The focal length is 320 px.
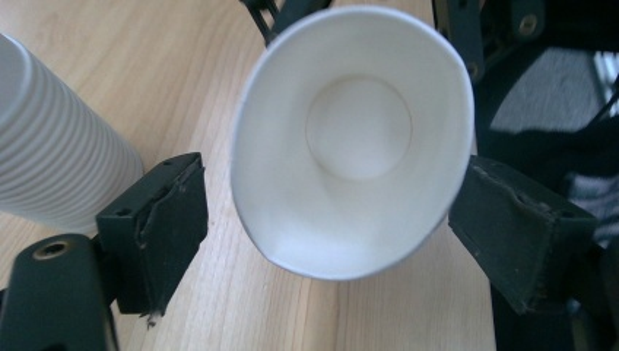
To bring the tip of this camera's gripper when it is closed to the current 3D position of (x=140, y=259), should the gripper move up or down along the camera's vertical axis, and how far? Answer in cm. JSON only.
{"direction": "down", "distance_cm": 1.7}

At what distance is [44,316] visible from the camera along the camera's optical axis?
0.052 meters

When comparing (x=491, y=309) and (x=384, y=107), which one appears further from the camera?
(x=491, y=309)

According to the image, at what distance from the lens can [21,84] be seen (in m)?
0.134

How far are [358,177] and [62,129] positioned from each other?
0.147m

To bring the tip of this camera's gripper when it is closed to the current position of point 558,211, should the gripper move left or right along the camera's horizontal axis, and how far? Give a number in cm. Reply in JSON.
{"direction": "right", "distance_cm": 4.3}

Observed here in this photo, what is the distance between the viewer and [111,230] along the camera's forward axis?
0.067 meters

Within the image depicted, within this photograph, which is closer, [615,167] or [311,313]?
[311,313]

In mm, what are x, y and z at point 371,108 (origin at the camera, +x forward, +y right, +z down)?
(110, 21, -23)

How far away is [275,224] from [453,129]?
0.195 ft

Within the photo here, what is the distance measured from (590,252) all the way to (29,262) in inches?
4.54

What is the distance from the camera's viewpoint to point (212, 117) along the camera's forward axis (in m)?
0.246

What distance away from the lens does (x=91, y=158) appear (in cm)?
17.6

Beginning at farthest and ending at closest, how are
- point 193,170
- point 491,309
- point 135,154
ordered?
point 135,154, point 491,309, point 193,170

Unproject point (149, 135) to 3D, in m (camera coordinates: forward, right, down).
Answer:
(0.240, -0.122, -0.031)

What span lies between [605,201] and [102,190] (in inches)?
13.79

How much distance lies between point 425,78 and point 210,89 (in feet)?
0.700

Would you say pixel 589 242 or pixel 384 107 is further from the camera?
pixel 384 107

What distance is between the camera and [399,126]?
110 mm

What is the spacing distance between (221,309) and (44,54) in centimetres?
27.4

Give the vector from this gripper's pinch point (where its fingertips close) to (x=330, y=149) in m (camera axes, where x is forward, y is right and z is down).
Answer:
(0.004, -0.002, -0.011)

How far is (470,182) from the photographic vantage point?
0.091 metres

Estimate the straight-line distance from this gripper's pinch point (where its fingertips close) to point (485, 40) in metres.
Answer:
0.081

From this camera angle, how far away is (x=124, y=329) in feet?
0.604

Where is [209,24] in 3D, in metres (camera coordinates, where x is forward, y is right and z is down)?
(0.290, -0.092, -0.139)

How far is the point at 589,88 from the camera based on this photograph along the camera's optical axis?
29.0 cm

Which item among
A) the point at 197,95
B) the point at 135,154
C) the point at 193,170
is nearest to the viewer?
the point at 193,170
